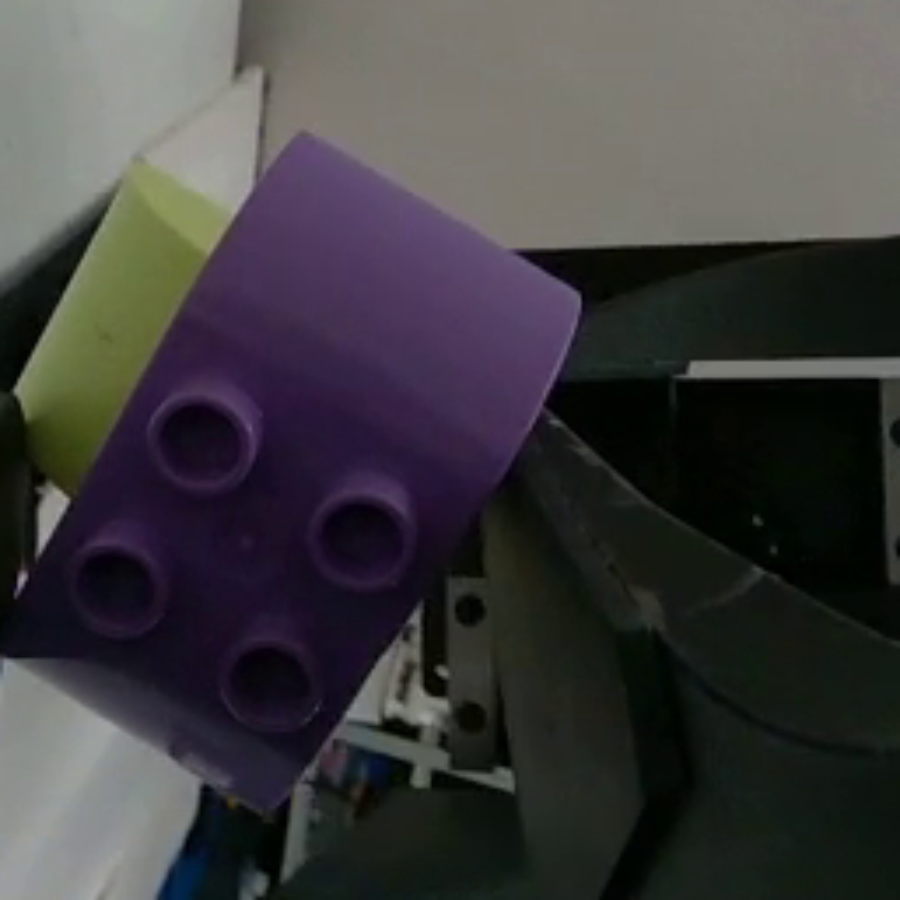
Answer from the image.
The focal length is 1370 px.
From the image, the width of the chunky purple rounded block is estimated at 3.1 cm.
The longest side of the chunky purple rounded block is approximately 5.6 cm.
